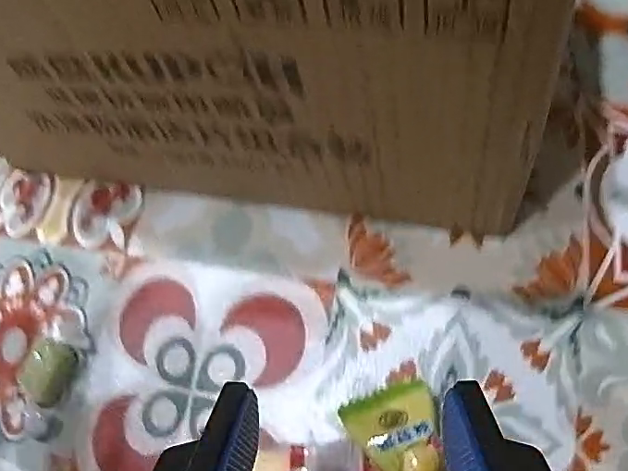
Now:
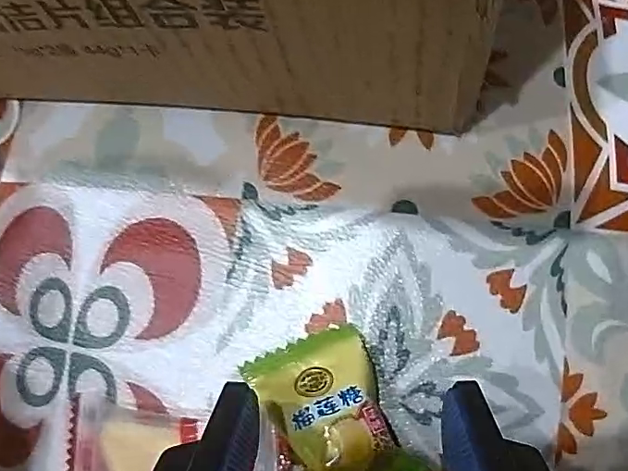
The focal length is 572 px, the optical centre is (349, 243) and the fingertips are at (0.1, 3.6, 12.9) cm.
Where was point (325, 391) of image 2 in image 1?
[402, 426]
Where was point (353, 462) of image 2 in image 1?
out of view
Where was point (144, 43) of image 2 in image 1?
[274, 163]
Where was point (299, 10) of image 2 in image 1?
[397, 155]
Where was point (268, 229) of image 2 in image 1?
[358, 306]
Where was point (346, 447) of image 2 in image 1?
[418, 465]
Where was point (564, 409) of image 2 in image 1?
[578, 443]
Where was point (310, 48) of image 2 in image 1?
[400, 178]
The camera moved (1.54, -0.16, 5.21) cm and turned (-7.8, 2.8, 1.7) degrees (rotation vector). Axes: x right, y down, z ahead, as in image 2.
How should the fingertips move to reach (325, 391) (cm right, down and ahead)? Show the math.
Match in image 1: (402, 426)
Lens distortion: small
Without the rotation = (402, 426) rotated by (7.8, -2.8, -1.7) degrees = (377, 342)
Shift in x = 377 − 325 = 52 px
Pixels from centre = 377 − 349 = 28 px
Depth = (focal length × move right − pixels from centre × move ahead) / shift = (572 × 1.54 − 28 × 5.21) / 52 = (880.88 − 145.88) / 52 = 735 / 52 = 14.1 cm
Right of the camera = (x − centre x) × depth / focal length = (325 − 349) × 14.1 / 572 = -0.6 cm
Down from the camera = (y − centre y) × depth / focal length = (391 − 243) × 14.1 / 572 = 3.6 cm
From the fingertips = (right, down, depth) − fingertips = (-0.6, 3.6, 14.1) − (0.1, 3.6, 12.9) = (-0.7, 0.0, 1.2) cm
If I closed now, would that point be between the fingertips? maybe
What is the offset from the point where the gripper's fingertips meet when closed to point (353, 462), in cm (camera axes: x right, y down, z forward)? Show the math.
Match in image 1: out of view, so can't triangulate
Depth by eye ≈ 12.4 cm
Right of the camera ≈ 0.1 cm
Down from the camera ≈ 5.0 cm
From the fingertips = (right, down, depth) − fingertips = (0.1, 5.0, 12.4) − (0.1, 3.6, 12.9) = (0.0, 1.4, -0.5) cm
If I closed now, would that point be between the fingertips? maybe
